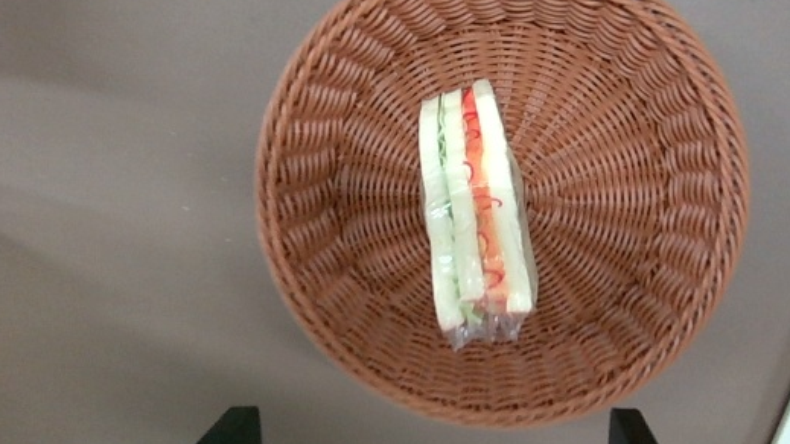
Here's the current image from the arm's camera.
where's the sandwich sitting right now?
The sandwich is in the brown wicker basket.

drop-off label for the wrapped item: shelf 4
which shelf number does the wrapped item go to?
shelf 4

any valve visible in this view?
no

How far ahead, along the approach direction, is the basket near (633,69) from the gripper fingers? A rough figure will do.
22cm

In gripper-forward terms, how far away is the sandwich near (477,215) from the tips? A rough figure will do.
15cm

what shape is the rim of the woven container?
round

